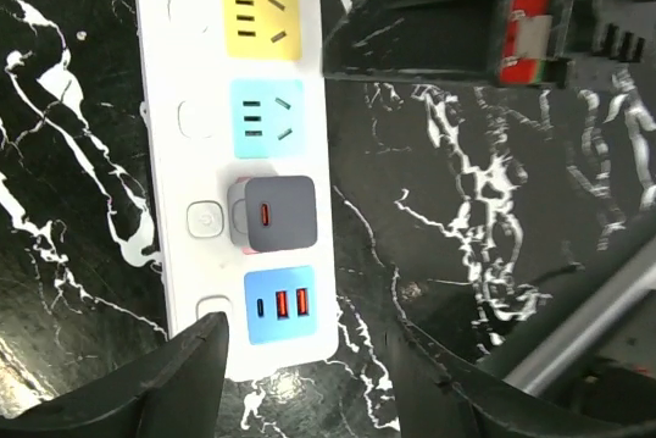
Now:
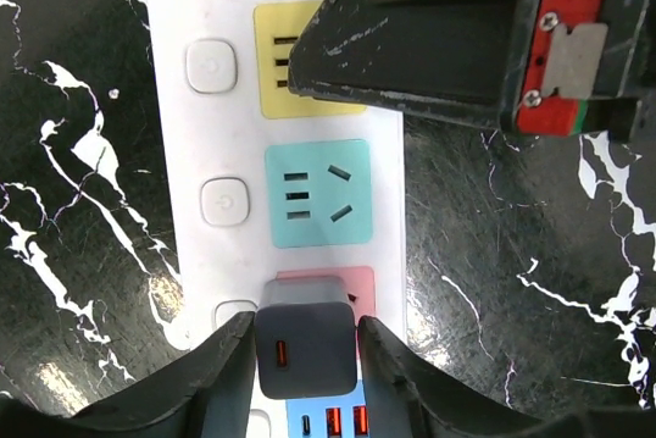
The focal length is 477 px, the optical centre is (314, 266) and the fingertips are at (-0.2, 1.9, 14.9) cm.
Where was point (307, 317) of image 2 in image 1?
[283, 187]
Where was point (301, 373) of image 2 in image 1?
[280, 229]
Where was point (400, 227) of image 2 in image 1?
[325, 151]
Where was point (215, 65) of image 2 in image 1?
[191, 12]
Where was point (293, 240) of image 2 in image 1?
[249, 153]
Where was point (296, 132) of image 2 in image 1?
[252, 70]
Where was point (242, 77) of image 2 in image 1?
[211, 24]
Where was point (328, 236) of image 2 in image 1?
[275, 151]
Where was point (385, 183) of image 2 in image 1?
[314, 115]
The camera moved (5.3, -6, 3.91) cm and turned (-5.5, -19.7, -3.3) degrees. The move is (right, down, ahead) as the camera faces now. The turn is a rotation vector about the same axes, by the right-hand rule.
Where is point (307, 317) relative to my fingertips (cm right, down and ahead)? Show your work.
In image 1: (283, 187)
Lens distortion: small
Without the rotation = (283, 187) rotated by (5.5, 19.7, 3.3) degrees = (458, 138)
Disparity in y = 138 - 317 = -179 px
Pixels from centre = 138 - 266 = -128 px
Depth = (focal length · move down - pixels from centre · move ahead) / disparity = (477 · (-6) - (-128) · 3.91) / (-179) = (-2862 - (-500.48)) / (-179) = -2361.52 / (-179) = 13.2 cm
Right of the camera = (x - centre x) · depth / focal length = (307 - 314) · 13.2 / 477 = -0.2 cm
Down from the camera = (y - centre y) · depth / focal length = (317 - 266) · 13.2 / 477 = 1.4 cm
From the fingertips = (right, down, depth) - fingertips = (-0.2, 1.4, 13.2) - (-0.2, 1.9, 14.9) = (0.0, -0.5, -1.7) cm
Would closing now pinch that exact spot? maybe
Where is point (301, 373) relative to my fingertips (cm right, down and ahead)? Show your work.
In image 1: (280, 229)
Lens distortion: small
Without the rotation = (280, 229) rotated by (5.5, 19.7, 3.3) degrees = (452, 183)
Disparity in y = 183 - 373 = -190 px
Pixels from centre = 183 - 266 = -83 px
Depth = (focal length · move down - pixels from centre · move ahead) / disparity = (477 · (-6) - (-83) · 3.91) / (-190) = (-2862 - (-324.53)) / (-190) = -2537.47 / (-190) = 13.4 cm
Right of the camera = (x - centre x) · depth / focal length = (301 - 314) · 13.4 / 477 = -0.4 cm
Down from the camera = (y - centre y) · depth / focal length = (373 - 266) · 13.4 / 477 = 3.0 cm
From the fingertips = (right, down, depth) - fingertips = (-0.4, 3.0, 13.4) - (-0.2, 1.9, 14.9) = (-0.2, 1.1, -1.5) cm
Would closing now pinch that exact spot? yes
